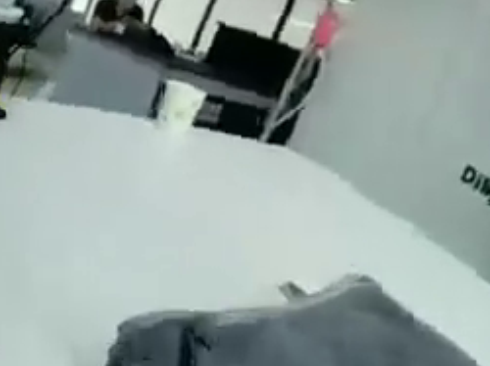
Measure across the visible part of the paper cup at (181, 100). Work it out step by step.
True span ≈ 8.3 cm
Edge pixels: (173, 130), (187, 83)
Apparent span = √((187 − 173)² + (130 − 83)²) = 49 px
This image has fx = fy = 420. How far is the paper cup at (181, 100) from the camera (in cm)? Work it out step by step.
Depth = focal length × true span / apparent span = 420 × 8.3 / 49 = 71.1 cm
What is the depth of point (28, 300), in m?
0.218
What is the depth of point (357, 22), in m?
2.426
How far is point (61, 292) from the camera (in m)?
0.237
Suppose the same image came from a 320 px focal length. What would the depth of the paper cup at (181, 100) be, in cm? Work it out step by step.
Depth = focal length × true span / apparent span = 320 × 8.3 / 49 = 54.2 cm
